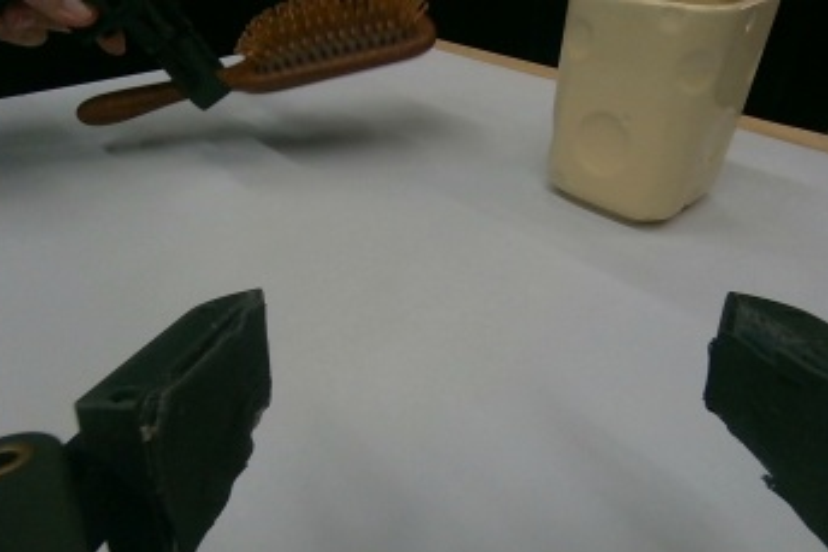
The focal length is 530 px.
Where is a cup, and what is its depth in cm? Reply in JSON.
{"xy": [660, 56], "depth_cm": 23.2}
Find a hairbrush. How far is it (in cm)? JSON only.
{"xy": [314, 42], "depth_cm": 32.2}
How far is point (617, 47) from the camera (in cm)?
24.4
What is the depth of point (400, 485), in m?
0.17
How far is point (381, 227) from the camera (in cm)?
29.0
